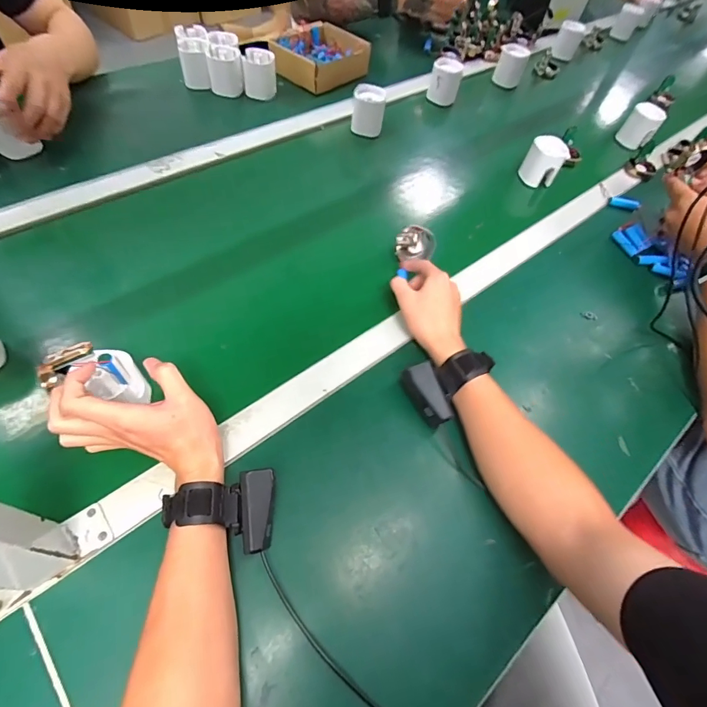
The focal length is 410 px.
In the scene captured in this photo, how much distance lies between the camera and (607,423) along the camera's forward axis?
0.497 metres

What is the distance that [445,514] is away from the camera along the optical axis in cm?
41.1

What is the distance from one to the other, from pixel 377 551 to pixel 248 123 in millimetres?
804

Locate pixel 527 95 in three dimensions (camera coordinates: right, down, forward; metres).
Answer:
(0.465, -0.690, 1.087)

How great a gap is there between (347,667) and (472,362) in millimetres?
307

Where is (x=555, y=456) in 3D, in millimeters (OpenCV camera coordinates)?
(192, 98, 386)

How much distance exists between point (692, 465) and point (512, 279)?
0.382 metres

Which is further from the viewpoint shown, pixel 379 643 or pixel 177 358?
pixel 177 358

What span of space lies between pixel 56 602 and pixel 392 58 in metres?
1.391

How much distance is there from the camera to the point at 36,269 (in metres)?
0.539

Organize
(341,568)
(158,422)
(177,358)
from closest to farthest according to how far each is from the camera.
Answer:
(158,422)
(341,568)
(177,358)

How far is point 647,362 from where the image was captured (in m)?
0.553

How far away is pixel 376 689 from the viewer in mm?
335

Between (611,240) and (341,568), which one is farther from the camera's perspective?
(611,240)

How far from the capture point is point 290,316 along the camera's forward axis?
0.684m

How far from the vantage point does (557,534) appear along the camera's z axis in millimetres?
347

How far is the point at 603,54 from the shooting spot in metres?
1.249

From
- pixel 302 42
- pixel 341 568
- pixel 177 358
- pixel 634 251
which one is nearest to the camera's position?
pixel 341 568

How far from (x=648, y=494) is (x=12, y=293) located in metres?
1.009

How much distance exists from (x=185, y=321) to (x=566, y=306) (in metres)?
0.564

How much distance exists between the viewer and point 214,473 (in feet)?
1.187

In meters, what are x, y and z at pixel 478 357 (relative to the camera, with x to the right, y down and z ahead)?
(0.139, 0.005, 0.453)

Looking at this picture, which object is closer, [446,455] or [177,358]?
[446,455]
